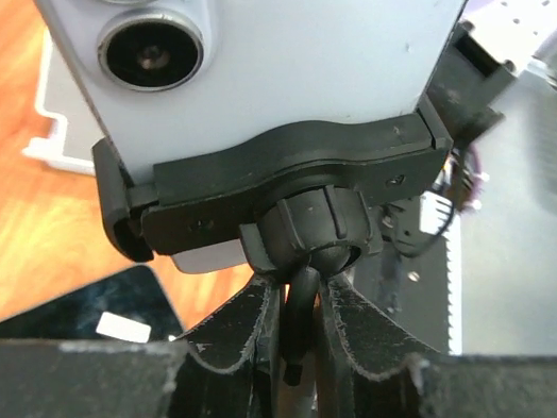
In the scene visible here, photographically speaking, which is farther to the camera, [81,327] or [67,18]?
[81,327]

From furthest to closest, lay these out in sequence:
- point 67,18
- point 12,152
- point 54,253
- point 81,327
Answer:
point 12,152 → point 54,253 → point 81,327 → point 67,18

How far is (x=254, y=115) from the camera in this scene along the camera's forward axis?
95 mm

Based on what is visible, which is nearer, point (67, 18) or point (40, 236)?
point (67, 18)

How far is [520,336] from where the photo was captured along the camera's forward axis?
41.9 cm

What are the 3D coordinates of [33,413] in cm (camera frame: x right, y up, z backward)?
(-1.7, -1.4, -3.3)

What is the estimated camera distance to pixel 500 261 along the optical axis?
0.456m

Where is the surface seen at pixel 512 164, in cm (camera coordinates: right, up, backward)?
(28.2, 5.4, -53.5)

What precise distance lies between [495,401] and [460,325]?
1.351 ft

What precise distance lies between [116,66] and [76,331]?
275 millimetres

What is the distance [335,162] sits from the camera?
0.325 feet

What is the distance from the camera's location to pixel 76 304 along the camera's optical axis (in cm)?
31.3

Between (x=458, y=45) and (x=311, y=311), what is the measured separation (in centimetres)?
32.5

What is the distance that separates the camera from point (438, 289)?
0.414 m

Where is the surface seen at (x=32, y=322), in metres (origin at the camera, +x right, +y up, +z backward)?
(-0.156, -0.072, -0.300)

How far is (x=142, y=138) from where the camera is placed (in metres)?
0.092

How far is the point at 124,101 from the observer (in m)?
0.083

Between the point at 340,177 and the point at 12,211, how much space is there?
1.012 ft

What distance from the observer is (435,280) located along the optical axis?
41.8cm

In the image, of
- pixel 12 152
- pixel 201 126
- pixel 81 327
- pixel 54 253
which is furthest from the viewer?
pixel 12 152

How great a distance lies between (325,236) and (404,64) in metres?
0.040

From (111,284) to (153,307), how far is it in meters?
0.033

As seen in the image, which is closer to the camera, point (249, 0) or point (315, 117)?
point (249, 0)
